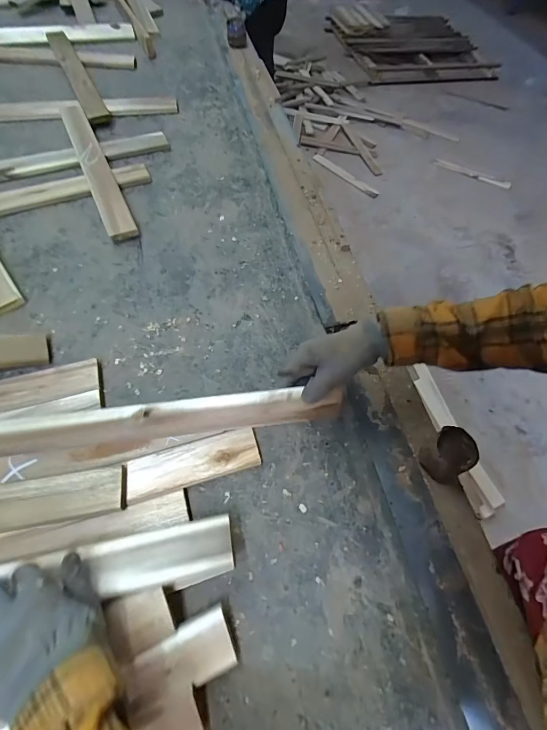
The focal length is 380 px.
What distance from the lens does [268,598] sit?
1.481 ft

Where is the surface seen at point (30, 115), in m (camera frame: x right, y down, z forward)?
(-0.553, -0.569, 0.818)

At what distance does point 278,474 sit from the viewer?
50.7 centimetres

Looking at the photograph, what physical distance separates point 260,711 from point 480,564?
0.283 metres

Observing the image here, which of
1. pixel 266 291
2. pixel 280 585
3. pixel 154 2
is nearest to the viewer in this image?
pixel 280 585

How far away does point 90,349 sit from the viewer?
0.570m

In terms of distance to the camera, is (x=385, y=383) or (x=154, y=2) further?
(x=154, y=2)

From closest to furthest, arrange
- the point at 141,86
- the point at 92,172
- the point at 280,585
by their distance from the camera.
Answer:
the point at 280,585, the point at 92,172, the point at 141,86

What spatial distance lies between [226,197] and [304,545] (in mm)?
633

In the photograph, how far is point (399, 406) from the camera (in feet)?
1.837

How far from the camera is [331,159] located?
207.2 centimetres

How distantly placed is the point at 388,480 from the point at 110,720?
1.160ft

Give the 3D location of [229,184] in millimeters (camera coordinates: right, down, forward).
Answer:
(-92, -384, 766)

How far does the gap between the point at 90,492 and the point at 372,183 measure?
83.40 inches

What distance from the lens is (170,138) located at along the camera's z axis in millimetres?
807

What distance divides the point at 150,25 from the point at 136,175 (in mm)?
659

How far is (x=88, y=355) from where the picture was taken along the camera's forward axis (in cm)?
56.5

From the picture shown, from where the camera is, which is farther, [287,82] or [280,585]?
[287,82]

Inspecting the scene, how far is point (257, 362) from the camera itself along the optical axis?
1.877ft

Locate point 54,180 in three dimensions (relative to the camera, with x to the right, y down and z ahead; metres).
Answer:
(-0.433, -0.368, 0.726)

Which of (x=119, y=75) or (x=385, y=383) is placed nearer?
(x=385, y=383)

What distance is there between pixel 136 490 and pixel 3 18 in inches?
60.71

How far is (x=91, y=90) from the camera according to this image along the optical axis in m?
0.843
